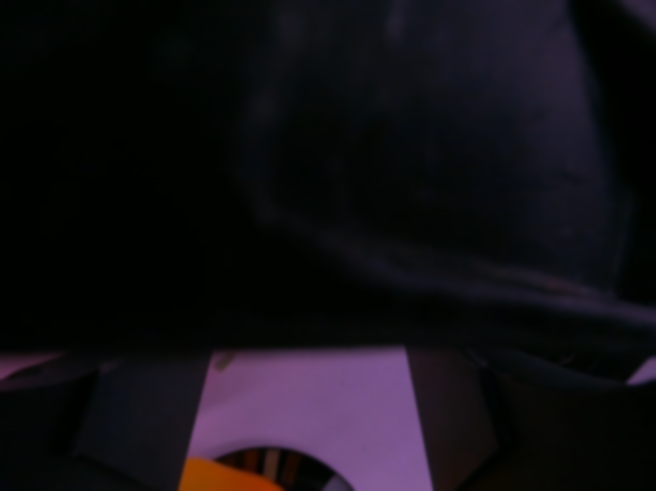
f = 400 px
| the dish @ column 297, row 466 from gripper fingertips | 10.1 in |
